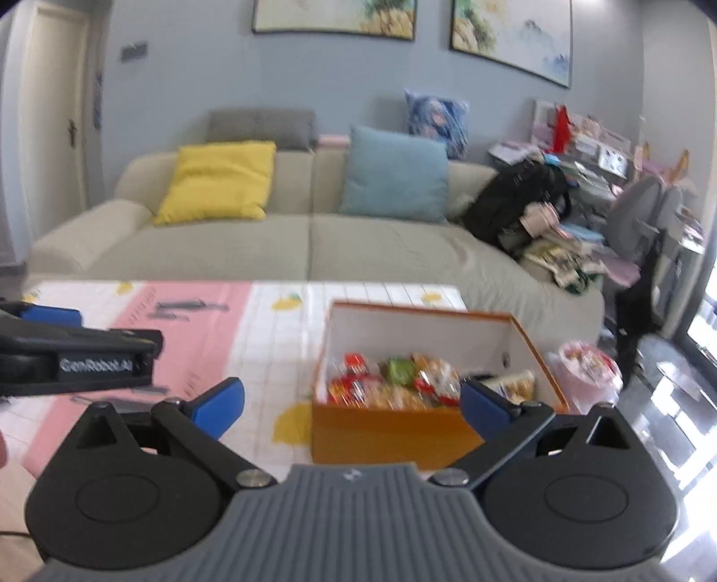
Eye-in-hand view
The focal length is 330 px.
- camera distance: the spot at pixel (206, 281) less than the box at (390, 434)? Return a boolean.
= False
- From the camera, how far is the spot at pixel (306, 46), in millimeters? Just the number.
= 1259
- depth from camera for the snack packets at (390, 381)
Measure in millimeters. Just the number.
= 483
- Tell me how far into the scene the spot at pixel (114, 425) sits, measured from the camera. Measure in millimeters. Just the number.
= 65
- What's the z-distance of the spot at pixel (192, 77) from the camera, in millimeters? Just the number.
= 1259
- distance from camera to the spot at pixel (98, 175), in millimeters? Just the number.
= 2217
